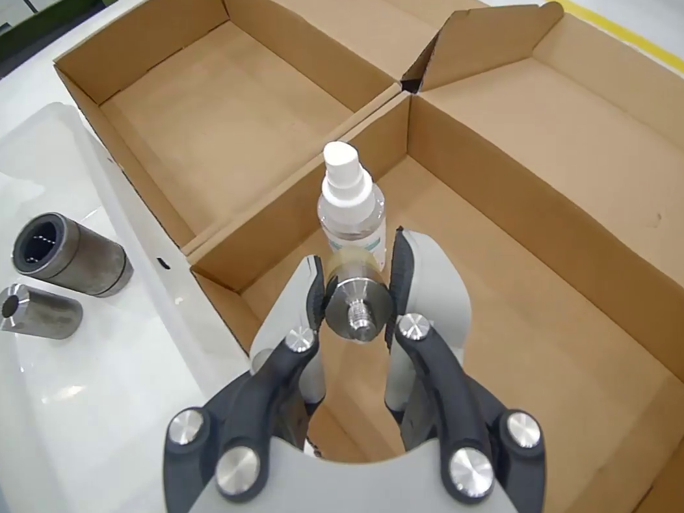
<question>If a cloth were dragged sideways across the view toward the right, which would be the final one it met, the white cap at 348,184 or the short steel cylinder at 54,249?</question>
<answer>The white cap</answer>
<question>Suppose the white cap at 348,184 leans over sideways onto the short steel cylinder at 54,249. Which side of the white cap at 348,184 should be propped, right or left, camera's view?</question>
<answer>Left</answer>
